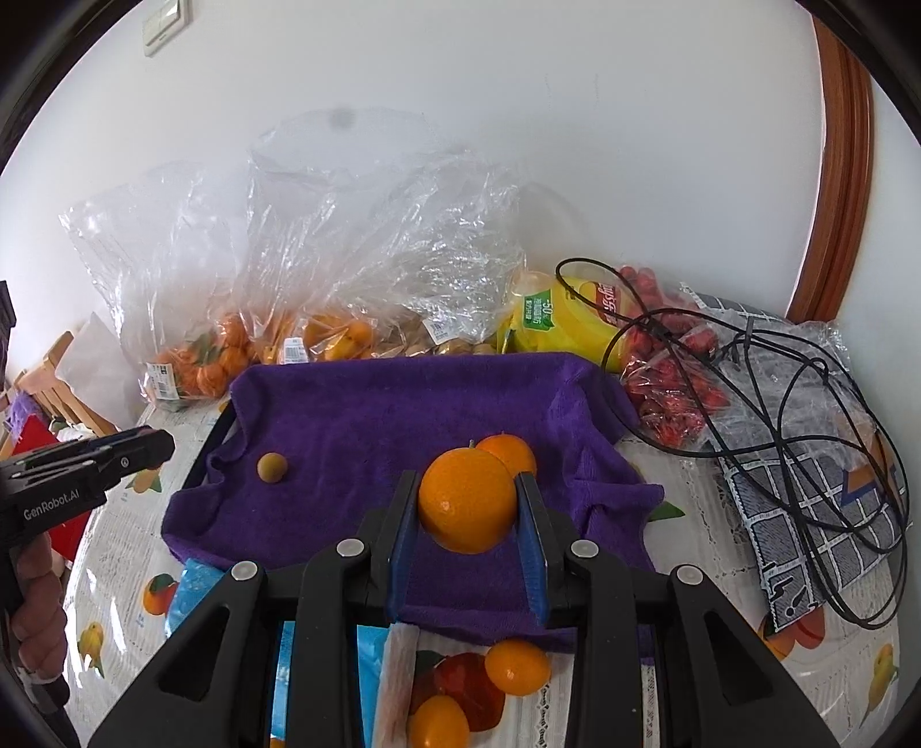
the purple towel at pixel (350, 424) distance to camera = 12 inches
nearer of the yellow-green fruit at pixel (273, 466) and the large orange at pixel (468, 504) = the large orange
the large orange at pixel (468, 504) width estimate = 1 inch
